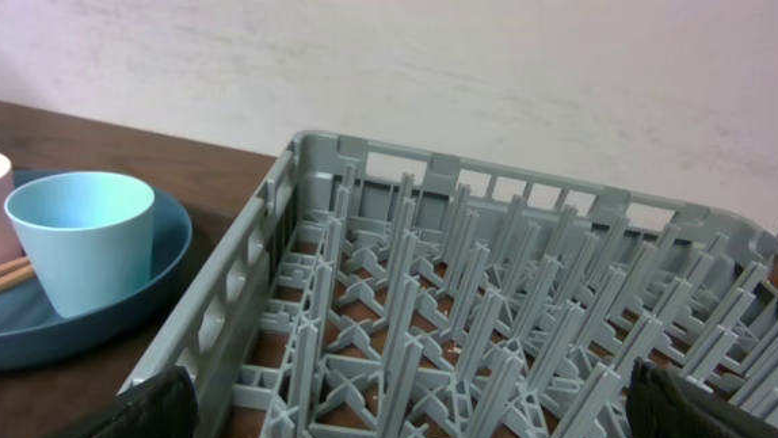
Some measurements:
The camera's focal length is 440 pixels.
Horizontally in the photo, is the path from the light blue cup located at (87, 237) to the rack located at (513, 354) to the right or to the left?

right

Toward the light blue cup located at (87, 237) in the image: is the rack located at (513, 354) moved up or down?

up

